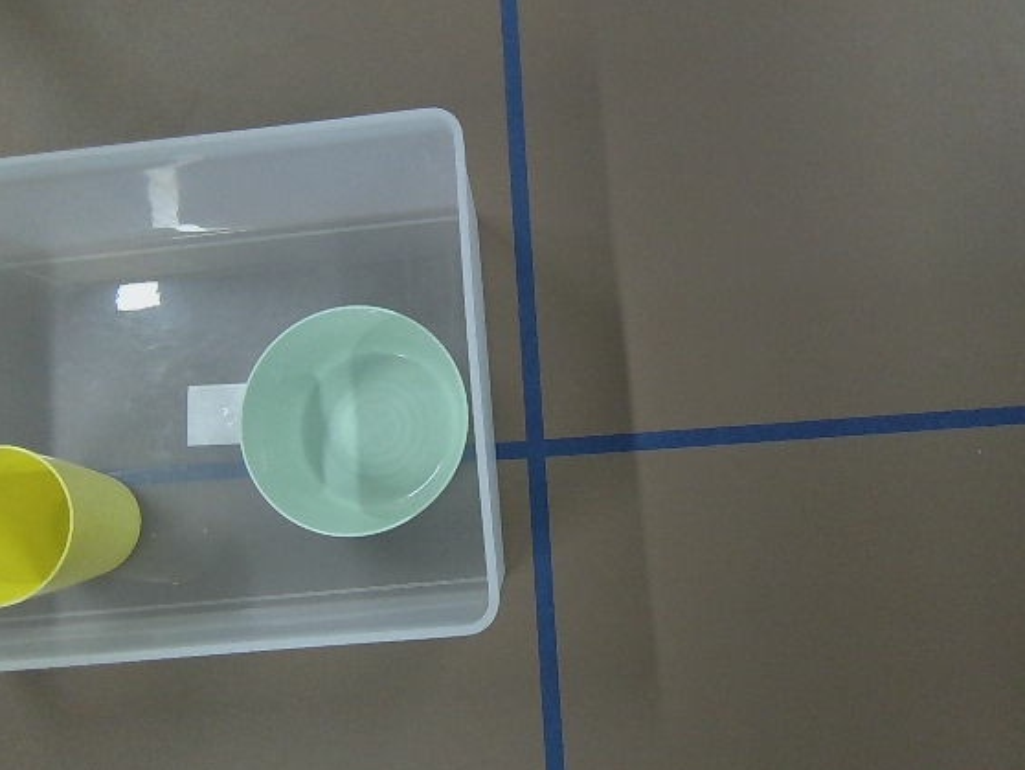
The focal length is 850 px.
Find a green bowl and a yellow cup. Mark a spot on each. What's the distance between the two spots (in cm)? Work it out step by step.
Green bowl: pixel (357, 408), depth ~ 49.0 cm
Yellow cup: pixel (54, 524), depth ~ 47.7 cm
Offset across the image ~ 17.9 cm
Depth offset = 49.0 - 47.7 = 1.3 cm
Total distance = sqrt(offset across the image**2 + depth offset**2) = sqrt(17.9**2 + 1.3**2) = 17.9 cm
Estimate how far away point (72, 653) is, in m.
0.393
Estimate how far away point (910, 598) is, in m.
0.459
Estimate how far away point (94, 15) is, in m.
0.527
